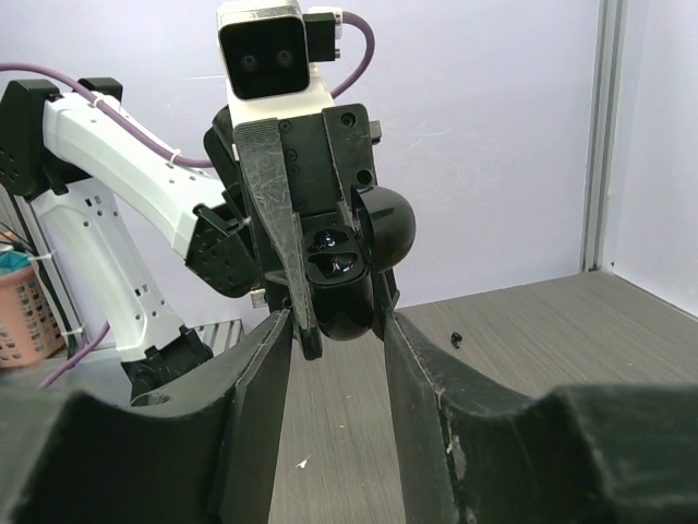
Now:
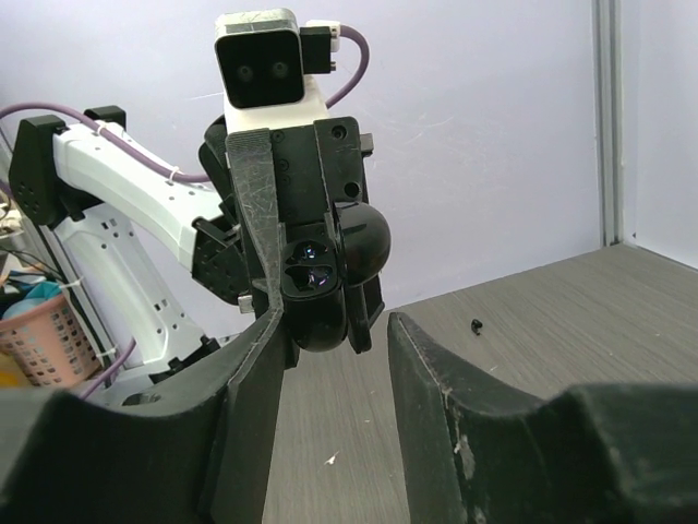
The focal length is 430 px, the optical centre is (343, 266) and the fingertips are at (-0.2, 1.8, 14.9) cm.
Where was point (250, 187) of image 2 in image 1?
[261, 178]
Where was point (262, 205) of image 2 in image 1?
[274, 196]
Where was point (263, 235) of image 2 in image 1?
[278, 226]
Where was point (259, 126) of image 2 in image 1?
[266, 116]
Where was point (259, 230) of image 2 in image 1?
[273, 222]
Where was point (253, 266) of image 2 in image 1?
[265, 259]
